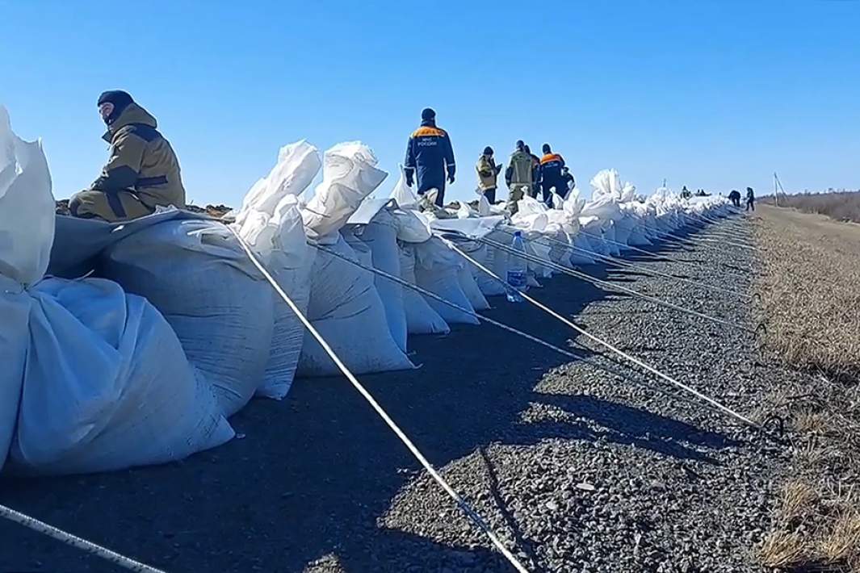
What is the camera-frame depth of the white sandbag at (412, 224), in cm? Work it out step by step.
Opposite edges: (396, 231), (431, 231)
Real size across the view ≈ 20.4 cm
Apparent size = 431 - 396 = 35 px
Focal length ≈ 890 px
Distance from the camera = focal length · real size / apparent size = 890 · 20.4 / 35 = 518.7 cm
